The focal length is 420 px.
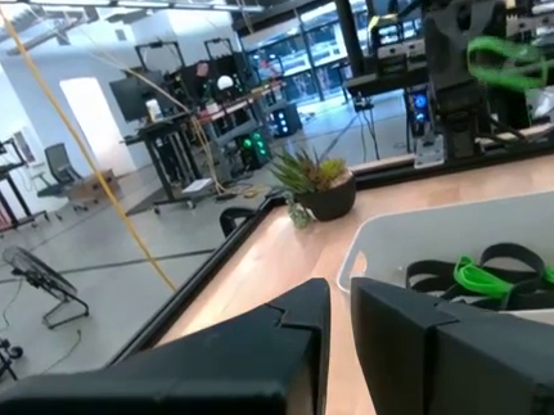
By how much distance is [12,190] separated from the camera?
16.998 ft

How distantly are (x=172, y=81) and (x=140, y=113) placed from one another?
488 mm

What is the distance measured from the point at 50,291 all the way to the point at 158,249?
904 mm

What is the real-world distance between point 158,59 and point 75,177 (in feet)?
6.138

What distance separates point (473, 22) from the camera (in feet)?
1.273

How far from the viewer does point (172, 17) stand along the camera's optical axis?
16.437ft

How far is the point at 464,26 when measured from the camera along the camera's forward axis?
402 mm

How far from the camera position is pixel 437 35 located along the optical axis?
41.0cm

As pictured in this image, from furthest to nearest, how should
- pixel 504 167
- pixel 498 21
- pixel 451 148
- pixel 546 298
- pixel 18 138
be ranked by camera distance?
pixel 18 138
pixel 451 148
pixel 504 167
pixel 498 21
pixel 546 298

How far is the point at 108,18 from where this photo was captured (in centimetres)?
485.6

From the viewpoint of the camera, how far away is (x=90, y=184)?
5514mm

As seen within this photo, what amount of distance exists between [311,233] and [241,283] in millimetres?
146

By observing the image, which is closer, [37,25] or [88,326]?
[88,326]

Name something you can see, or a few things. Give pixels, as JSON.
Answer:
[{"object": "light green rubber band", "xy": [509, 59]}]

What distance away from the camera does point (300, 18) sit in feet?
15.200

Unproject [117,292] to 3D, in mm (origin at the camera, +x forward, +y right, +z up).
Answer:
(3070, -1159, -622)

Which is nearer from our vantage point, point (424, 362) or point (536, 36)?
point (424, 362)

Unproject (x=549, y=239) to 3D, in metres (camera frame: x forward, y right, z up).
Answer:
(0.353, 0.241, -0.028)
